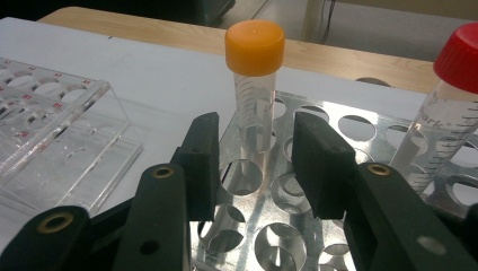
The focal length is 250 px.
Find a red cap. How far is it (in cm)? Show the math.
Position in the image: (456, 66)
Opposite edges: (456, 31), (456, 86)
Apparent size = 86 - 31 = 55 px
Physical size ≈ 1.5 cm
Depth = focal length × physical size / apparent size = 250 × 1.5 / 55 = 6.8 cm
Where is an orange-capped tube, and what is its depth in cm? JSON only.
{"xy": [254, 41], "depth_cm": 8.0}
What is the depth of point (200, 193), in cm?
7.3
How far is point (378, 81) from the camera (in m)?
0.30
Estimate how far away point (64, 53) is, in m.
0.32
